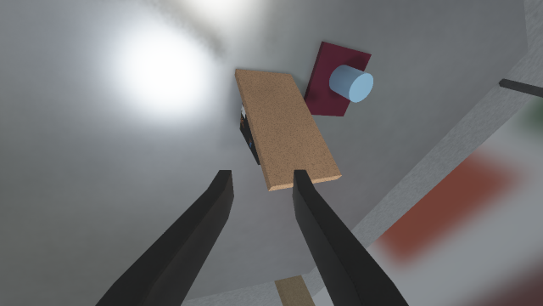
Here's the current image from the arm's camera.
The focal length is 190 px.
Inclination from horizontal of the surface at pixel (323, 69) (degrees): 0 deg
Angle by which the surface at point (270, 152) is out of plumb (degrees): 22 deg
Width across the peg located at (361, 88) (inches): 1.8 inches
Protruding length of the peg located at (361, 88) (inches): 2.1 inches
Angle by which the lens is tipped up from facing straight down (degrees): 43 deg
